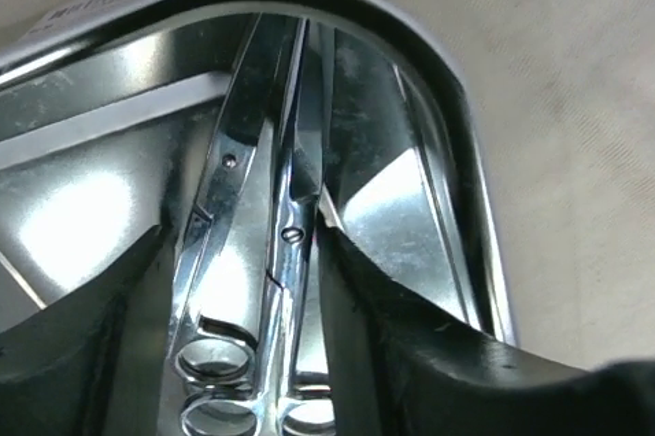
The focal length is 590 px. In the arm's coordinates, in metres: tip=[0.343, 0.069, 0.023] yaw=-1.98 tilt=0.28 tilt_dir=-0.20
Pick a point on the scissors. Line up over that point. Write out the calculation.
Scissors: pixel (228, 410)
Spot straight below the gripper: (244, 237)
Gap right in the image: about -0.006 m
Gap up in the image: about -0.072 m
Image right, in the arm's axes = (cos(yaw), sin(yaw)) = (cos(-1.98), sin(-1.98)) = (-0.398, -0.917)
Image up, in the arm's axes = (-sin(yaw), cos(yaw)) = (0.917, -0.398)
Move = gap right * image right + gap up * image up = -0.006 * (-0.398, -0.917) + (-0.072) * (0.917, -0.398) = (-0.064, 0.034) m
New position = tip + move = (0.343, 0.069) + (-0.064, 0.034) = (0.279, 0.103) m
Distance to move = sqrt((-0.064)^2 + 0.034^2) = 0.072 m
Lined up already (within 0.02 m)? 0.072 >= 0.02, so no
